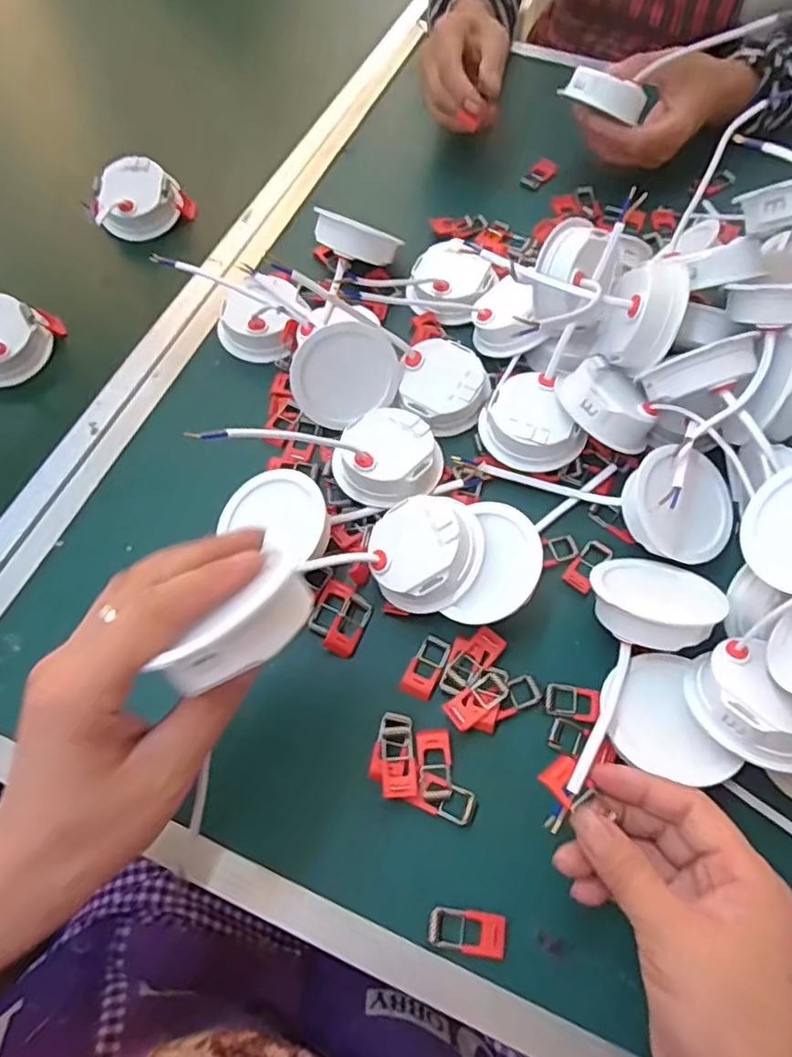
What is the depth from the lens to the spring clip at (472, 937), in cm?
30.9
